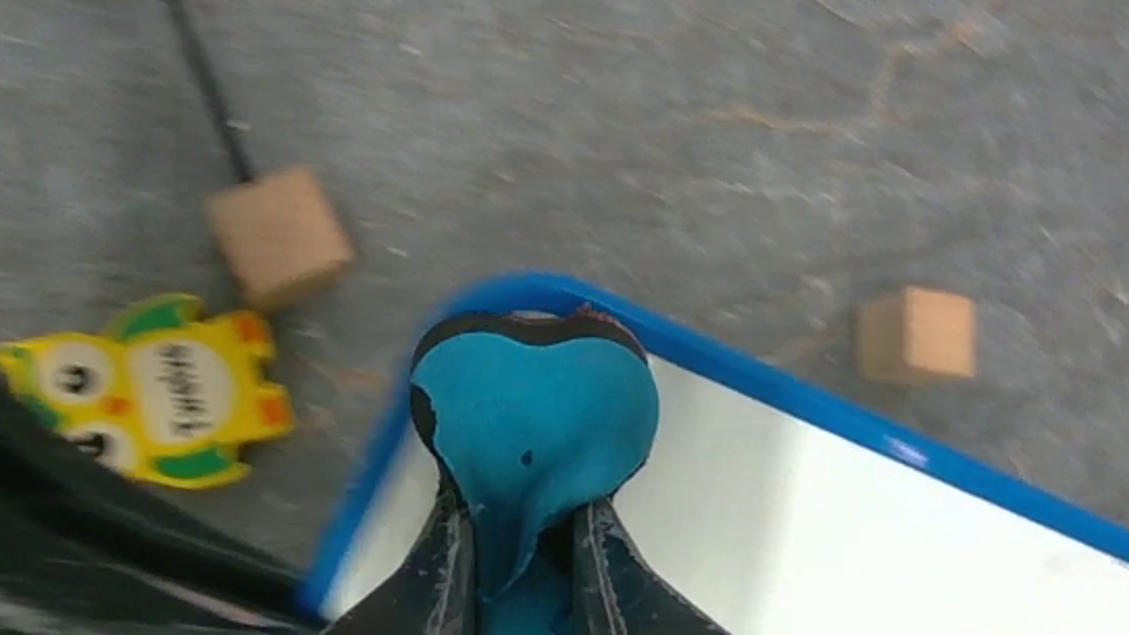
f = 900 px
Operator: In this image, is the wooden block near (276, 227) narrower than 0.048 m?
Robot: Yep
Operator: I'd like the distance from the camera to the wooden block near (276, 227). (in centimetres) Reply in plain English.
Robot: The camera is separated from the wooden block near (276, 227) by 25.3 cm.
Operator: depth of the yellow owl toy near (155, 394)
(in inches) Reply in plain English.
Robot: The depth of the yellow owl toy near (155, 394) is 9.8 in.
